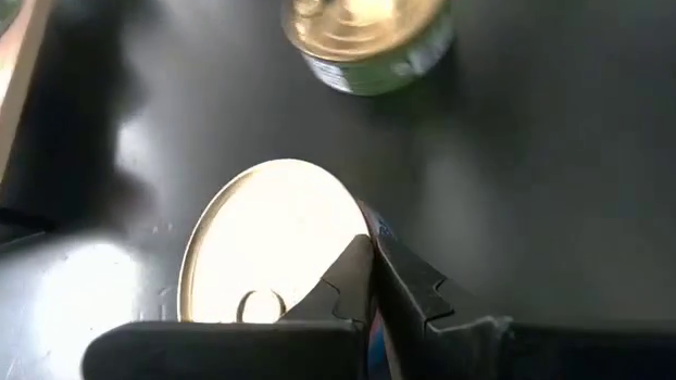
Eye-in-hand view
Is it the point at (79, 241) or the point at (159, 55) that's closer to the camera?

The point at (79, 241)

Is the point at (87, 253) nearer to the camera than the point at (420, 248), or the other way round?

The point at (420, 248)

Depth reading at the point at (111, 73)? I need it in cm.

28.4 cm

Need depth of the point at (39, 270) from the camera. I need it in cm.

23.5 cm

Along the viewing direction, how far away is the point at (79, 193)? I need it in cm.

24.7 cm

